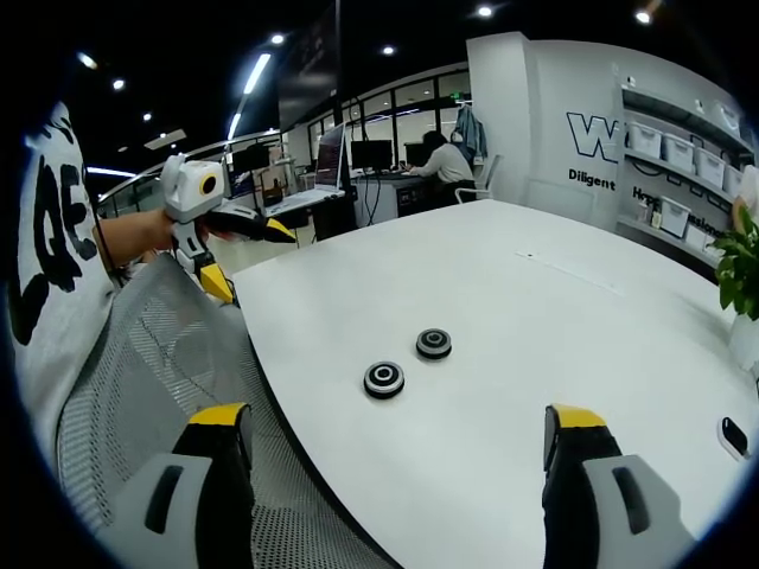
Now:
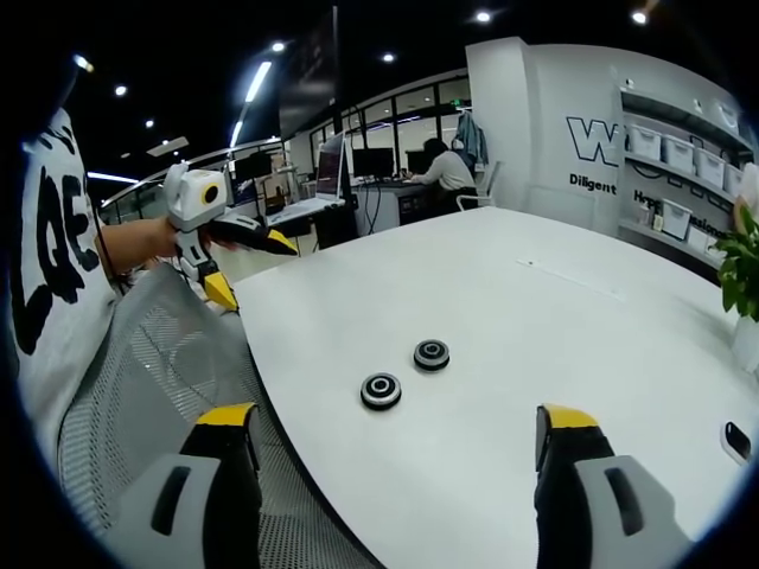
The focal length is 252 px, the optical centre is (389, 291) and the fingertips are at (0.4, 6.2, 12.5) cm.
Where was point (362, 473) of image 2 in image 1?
[366, 463]
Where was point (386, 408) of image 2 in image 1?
[389, 397]
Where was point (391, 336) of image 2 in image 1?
[392, 326]
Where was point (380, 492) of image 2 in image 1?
[384, 482]
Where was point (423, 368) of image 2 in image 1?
[426, 356]
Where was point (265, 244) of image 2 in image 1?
[263, 233]
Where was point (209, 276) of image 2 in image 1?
[205, 268]
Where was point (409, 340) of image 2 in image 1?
[411, 330]
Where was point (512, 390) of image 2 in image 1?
[513, 382]
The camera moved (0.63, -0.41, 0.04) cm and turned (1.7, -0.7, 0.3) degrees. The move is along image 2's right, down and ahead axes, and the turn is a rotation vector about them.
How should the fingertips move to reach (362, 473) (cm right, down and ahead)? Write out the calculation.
Match in image 1: (366, 463)
Lens distortion: too large to triangulate
Estimated depth ≈ 18.0 cm
Right of the camera ≈ -2.4 cm
Down from the camera ≈ 16.1 cm
Offset = (right, down, depth) - fingertips = (-2.4, 16.1, 18.0) - (0.4, 6.2, 12.5) = (-2.8, 9.9, 5.5) cm
Between the fingers? no
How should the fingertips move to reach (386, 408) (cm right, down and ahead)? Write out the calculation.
Match in image 1: (389, 397)
Lens distortion: small
With the camera's turn undone = (389, 397) rotated by (-1.7, 0.7, -0.3) degrees = (393, 406)
Shift in x = 393 - 386 = 7 px, too small to triangulate
Estimated depth ≈ 24.2 cm
Right of the camera ≈ -0.3 cm
Down from the camera ≈ 12.1 cm
Offset = (right, down, depth) - fingertips = (-0.3, 12.1, 24.2) - (0.4, 6.2, 12.5) = (-0.7, 5.9, 11.7) cm
Between the fingers? no
